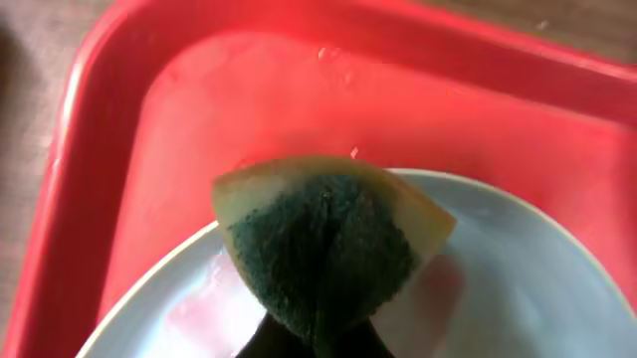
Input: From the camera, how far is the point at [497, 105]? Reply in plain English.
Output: 0.12 metres from the camera.
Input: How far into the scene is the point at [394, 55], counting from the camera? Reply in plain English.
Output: Its depth is about 0.11 metres.
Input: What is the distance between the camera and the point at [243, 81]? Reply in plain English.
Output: Roughly 0.11 metres from the viewpoint.
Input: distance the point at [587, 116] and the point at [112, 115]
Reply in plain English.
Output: 0.17 metres or so.
